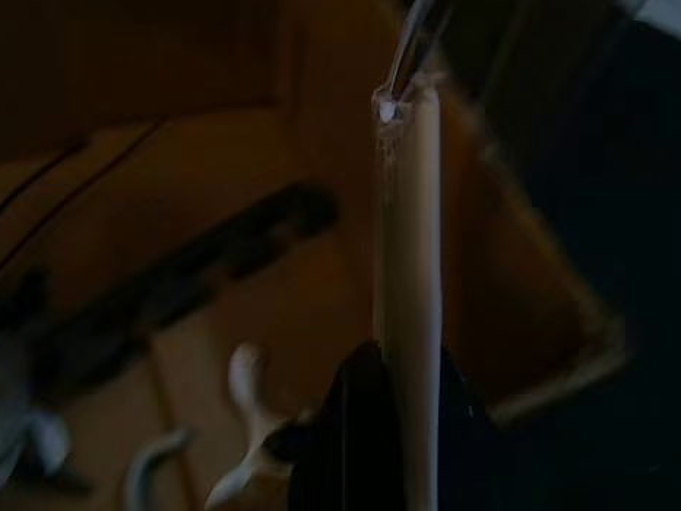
- the surface at <53, 494> distance to camera: 0.27m
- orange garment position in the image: orange garment not found
- the thin white plastic strip depth: 0.07m
- farther one between the surface at <325, 276> and the surface at <405, 502>: the surface at <325, 276>
